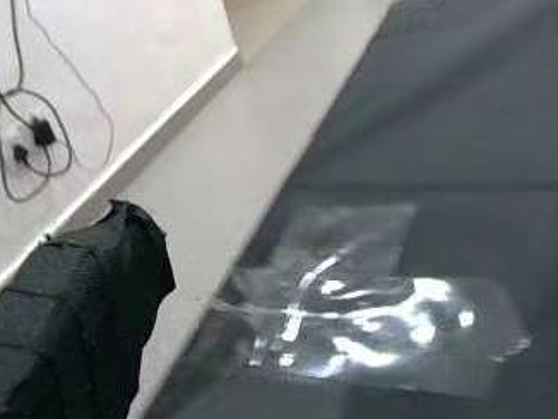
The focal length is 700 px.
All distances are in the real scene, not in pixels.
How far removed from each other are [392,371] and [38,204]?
151.7 cm

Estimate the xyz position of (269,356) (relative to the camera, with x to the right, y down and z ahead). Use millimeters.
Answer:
(-3, 52, 252)

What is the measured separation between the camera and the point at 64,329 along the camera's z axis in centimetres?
7.4

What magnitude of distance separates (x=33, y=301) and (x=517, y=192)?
25.5cm

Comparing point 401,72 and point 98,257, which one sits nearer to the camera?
point 98,257

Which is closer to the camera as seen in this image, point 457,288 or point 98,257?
point 98,257

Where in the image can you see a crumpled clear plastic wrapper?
(363, 329)

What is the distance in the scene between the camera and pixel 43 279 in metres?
0.081

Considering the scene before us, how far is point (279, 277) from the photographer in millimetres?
288

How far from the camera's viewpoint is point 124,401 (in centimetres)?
9.0

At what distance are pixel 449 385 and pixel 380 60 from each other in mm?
279

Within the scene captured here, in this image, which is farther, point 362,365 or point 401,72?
point 401,72

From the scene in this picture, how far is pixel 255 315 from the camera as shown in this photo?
0.893 ft

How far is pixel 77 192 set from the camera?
174.5 cm

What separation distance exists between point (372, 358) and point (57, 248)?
0.167 meters

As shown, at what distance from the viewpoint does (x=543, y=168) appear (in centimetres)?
30.5

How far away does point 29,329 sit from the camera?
0.236ft

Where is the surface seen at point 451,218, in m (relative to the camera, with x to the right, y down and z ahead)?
(0.073, 0.004, 0.292)
